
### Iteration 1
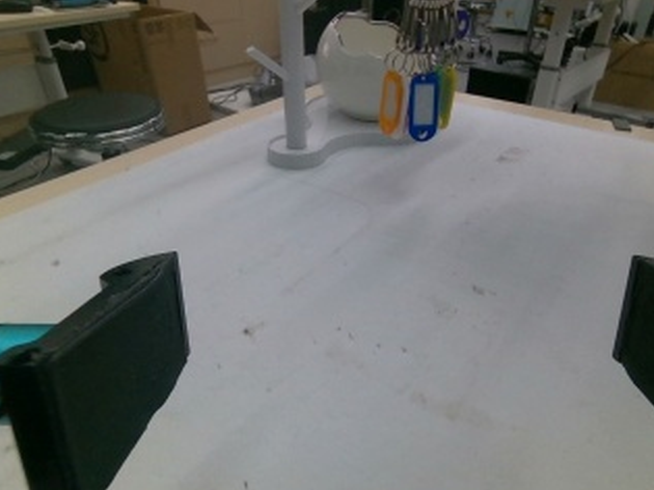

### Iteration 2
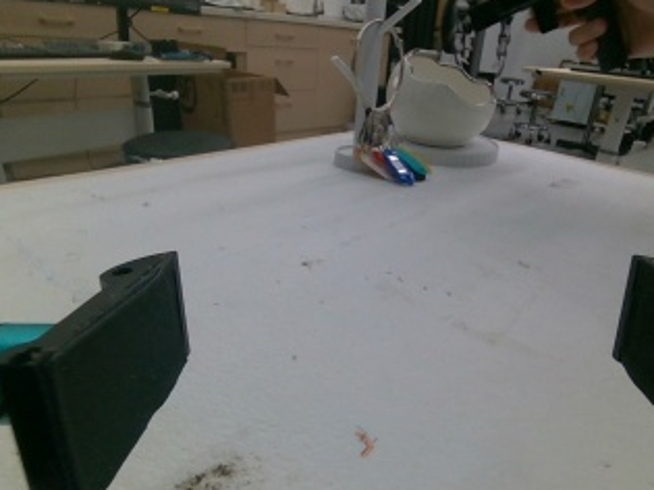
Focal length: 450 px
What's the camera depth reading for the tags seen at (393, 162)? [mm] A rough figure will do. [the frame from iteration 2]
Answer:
roughly 457 millimetres
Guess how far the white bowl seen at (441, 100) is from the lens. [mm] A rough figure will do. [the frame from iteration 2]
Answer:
roughly 504 millimetres
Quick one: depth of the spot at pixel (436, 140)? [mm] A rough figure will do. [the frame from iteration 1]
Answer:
roughly 503 millimetres
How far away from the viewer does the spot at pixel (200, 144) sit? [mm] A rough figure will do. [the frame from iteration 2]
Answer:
roughly 1338 millimetres
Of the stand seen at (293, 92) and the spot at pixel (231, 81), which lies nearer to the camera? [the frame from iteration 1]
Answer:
the stand seen at (293, 92)
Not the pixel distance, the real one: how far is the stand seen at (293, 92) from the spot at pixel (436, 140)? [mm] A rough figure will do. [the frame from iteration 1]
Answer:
roughly 177 millimetres
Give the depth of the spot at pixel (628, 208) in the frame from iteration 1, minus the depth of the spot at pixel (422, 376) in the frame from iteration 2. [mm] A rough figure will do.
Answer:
179 millimetres
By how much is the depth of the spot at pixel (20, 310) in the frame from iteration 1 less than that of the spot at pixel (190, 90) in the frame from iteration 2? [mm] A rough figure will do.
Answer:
2036 millimetres
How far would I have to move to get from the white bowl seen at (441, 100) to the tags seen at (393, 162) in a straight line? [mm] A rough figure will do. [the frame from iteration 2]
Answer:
roughly 111 millimetres
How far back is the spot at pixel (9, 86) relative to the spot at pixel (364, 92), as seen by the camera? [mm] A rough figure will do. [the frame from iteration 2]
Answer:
roughly 1233 millimetres
